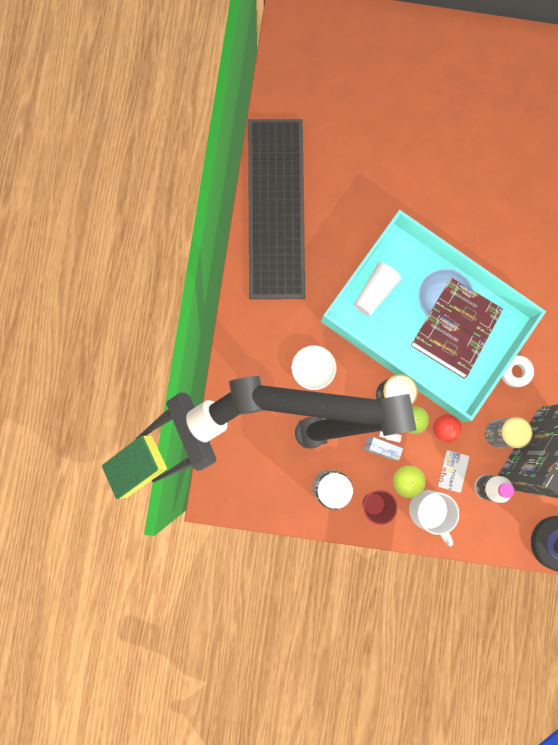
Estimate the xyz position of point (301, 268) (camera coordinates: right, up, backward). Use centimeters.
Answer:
(5.2, 24.3, -161.0)

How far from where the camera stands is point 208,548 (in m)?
2.341

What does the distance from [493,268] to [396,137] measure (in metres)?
0.392

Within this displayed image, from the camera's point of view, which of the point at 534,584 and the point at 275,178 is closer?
the point at 275,178

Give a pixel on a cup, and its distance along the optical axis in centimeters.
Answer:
(377, 288), 155.8 centimeters

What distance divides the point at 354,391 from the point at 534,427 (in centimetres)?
40.8

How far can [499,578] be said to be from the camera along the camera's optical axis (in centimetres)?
235.1

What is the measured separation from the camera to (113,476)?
1.289m

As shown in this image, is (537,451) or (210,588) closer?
(537,451)

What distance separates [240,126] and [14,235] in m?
1.021

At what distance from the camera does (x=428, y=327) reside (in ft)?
4.954

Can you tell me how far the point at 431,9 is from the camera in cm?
170.2

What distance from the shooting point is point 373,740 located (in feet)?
7.498

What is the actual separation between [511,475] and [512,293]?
0.406 meters

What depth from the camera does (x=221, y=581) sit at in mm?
2330

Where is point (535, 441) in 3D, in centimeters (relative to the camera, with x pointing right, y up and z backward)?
(55.2, -14.8, -148.6)

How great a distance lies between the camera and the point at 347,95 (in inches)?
65.85

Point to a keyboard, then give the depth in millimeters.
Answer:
(276,209), 1623 millimeters

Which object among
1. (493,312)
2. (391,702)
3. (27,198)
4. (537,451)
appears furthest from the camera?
(27,198)
